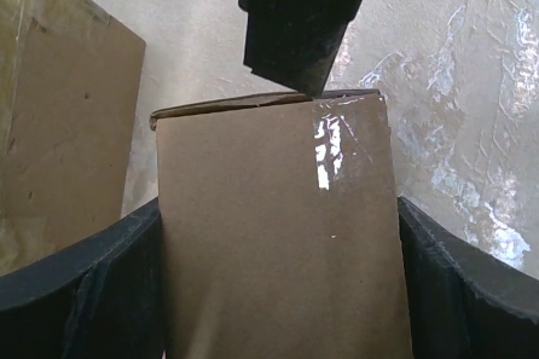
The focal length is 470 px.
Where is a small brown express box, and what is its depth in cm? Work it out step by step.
Location: (288, 302)
Endpoints: (167, 266), (401, 252)
Apparent size = √((401 − 167)² + (266 − 252)²) = 234 px
Real size ≈ 5.9 cm
Distance from the camera = focal length × real size / apparent size = 470 × 5.9 / 234 = 11.9 cm
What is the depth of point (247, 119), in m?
0.122
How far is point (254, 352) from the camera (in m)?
0.115
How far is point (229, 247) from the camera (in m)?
0.118
